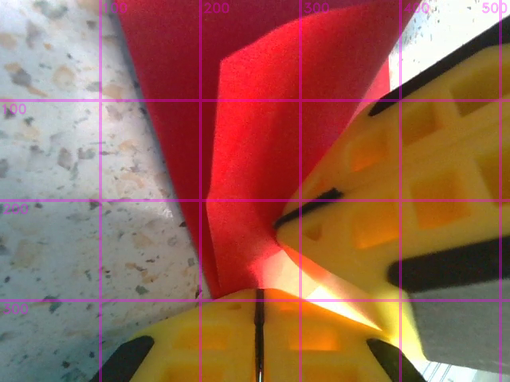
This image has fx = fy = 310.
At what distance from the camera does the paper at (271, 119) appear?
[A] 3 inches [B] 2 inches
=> [A] 3 inches
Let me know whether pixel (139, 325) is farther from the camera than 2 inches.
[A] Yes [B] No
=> [A] Yes
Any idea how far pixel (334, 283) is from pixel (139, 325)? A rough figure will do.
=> 2 inches
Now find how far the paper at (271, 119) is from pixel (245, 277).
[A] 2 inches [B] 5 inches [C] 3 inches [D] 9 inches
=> [A] 2 inches
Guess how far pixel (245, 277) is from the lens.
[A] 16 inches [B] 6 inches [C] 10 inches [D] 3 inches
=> [D] 3 inches
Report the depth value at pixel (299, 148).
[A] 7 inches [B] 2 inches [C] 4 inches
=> [C] 4 inches
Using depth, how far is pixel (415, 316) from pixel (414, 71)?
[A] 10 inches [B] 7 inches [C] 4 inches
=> [C] 4 inches
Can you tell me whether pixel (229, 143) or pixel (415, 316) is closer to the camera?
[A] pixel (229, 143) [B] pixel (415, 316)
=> [B] pixel (415, 316)
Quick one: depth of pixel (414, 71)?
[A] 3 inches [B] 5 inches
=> [B] 5 inches
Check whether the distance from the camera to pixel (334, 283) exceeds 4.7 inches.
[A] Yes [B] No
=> [B] No
